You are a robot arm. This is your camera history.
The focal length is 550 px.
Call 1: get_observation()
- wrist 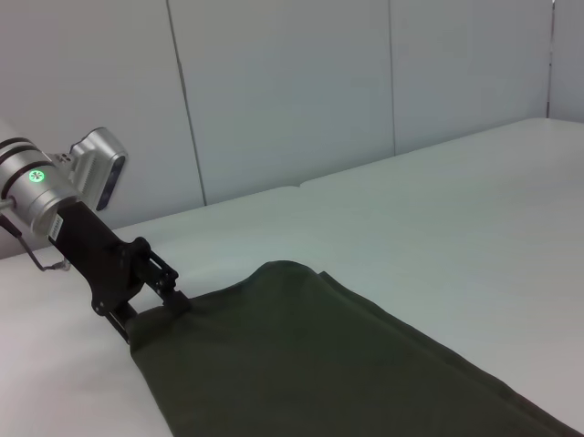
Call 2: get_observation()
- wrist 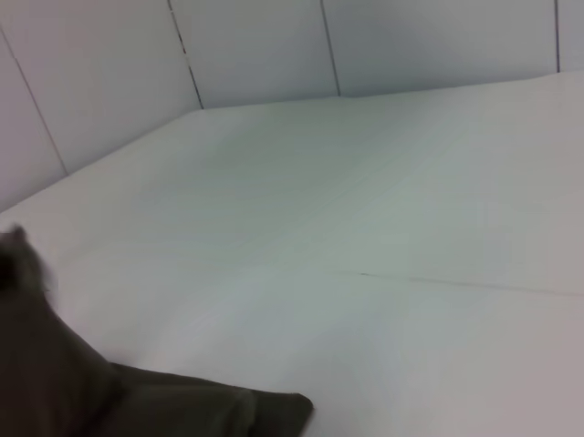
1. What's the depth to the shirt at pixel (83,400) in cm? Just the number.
38.8
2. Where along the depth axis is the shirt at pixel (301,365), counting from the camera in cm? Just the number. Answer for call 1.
45.7
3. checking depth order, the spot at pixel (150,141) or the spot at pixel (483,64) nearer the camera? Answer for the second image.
spot at pixel (483,64)
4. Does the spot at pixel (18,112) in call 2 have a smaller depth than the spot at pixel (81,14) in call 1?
no
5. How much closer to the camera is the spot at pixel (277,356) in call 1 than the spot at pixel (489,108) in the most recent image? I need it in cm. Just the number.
32.4
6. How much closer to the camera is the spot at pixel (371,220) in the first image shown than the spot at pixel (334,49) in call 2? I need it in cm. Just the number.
27.8
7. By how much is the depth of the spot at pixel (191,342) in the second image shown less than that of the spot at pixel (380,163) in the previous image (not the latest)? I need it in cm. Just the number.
56.7
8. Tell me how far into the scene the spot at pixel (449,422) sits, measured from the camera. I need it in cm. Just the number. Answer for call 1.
37.9
